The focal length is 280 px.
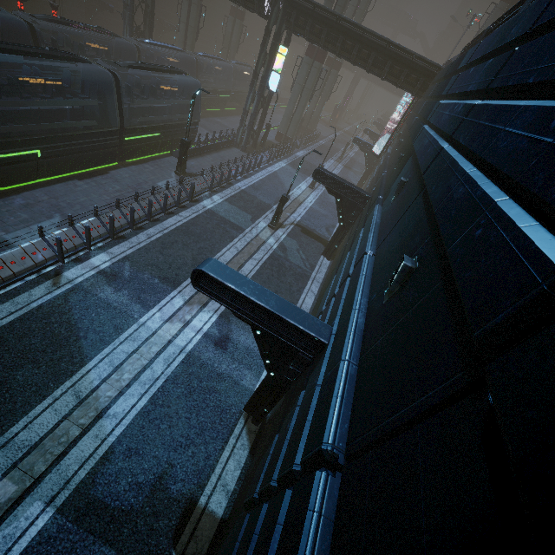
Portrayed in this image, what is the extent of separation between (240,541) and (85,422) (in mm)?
5568

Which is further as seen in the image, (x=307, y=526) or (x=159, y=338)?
(x=159, y=338)

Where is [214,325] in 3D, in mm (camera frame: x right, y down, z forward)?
(-2618, 2004, 11555)

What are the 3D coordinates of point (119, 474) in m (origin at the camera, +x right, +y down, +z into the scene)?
(-4.07, 5.07, 7.13)

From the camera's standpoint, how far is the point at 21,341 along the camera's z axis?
848 cm

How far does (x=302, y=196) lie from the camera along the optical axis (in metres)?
25.3

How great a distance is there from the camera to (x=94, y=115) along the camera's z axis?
648 inches

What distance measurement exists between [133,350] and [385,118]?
90.2 meters

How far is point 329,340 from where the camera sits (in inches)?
253

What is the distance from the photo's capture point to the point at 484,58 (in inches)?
305

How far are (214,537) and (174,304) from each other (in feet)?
24.8

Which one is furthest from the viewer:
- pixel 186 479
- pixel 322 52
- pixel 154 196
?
pixel 322 52

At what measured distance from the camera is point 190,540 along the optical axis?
676cm

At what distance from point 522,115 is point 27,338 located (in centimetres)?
1254

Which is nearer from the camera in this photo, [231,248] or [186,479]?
[186,479]

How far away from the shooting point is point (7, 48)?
433 inches

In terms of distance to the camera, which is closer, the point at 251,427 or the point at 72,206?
the point at 251,427

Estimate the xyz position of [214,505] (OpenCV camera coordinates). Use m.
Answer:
(-1.68, 6.08, 7.41)

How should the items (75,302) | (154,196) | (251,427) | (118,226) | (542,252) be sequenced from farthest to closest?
(154,196), (118,226), (75,302), (251,427), (542,252)

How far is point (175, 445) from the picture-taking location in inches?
317

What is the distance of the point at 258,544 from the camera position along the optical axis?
3832 mm

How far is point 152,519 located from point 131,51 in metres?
30.4

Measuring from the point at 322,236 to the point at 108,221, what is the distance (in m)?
13.9
